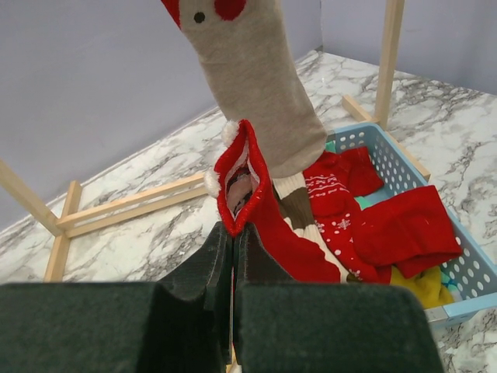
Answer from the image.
teleop here, will the red sock near [406, 232] fit between the pads at 6 inches open?
yep

When you look at this picture and think about how far things are from the camera, which would you say is nearer, the wooden post near [392, 22] or the red sock near [406, 232]? Reply in plain English.
The red sock is closer to the camera.

